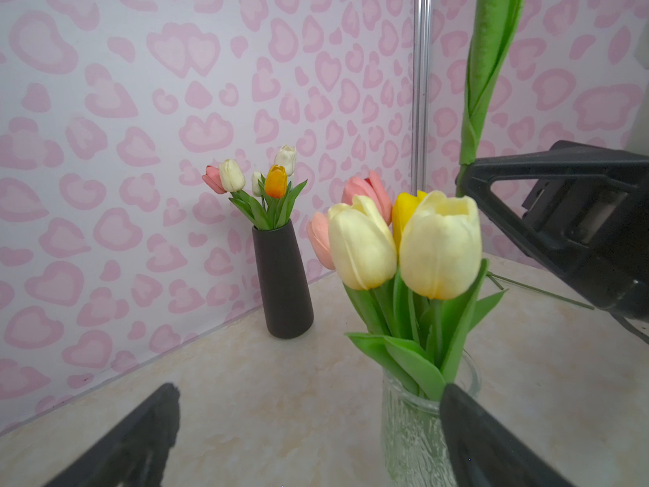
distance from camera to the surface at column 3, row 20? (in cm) 32.9
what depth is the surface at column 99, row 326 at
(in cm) 47.1
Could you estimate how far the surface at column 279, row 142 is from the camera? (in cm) 59.6
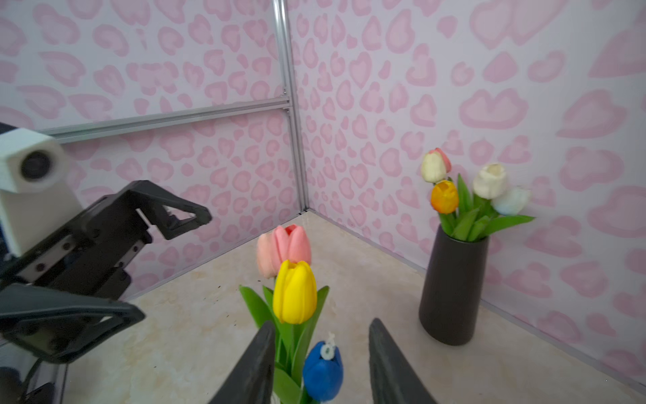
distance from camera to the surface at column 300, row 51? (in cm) 71.3
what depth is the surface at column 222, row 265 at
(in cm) 67.3
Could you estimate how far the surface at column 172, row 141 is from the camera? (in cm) 62.9
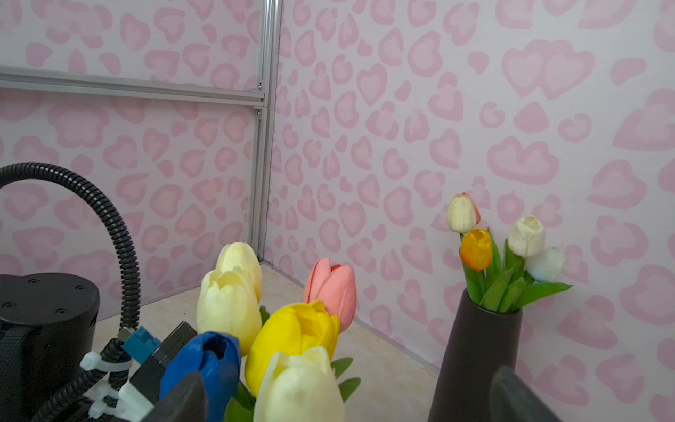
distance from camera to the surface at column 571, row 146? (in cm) 49.3
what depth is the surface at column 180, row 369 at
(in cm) 20.2
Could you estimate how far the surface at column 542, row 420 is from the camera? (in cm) 7.6
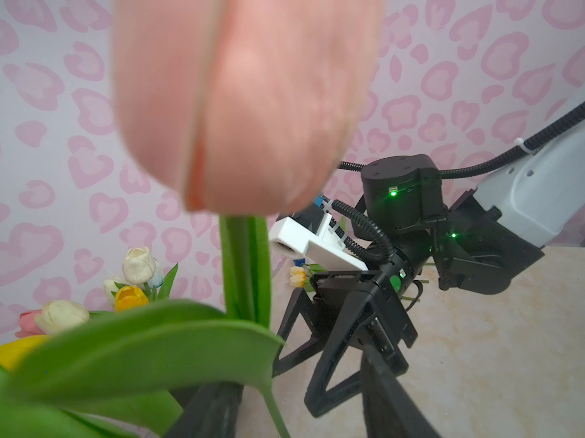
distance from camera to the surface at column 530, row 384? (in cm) 33.1
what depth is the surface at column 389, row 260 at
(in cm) 21.9
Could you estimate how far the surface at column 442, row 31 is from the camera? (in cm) 48.1
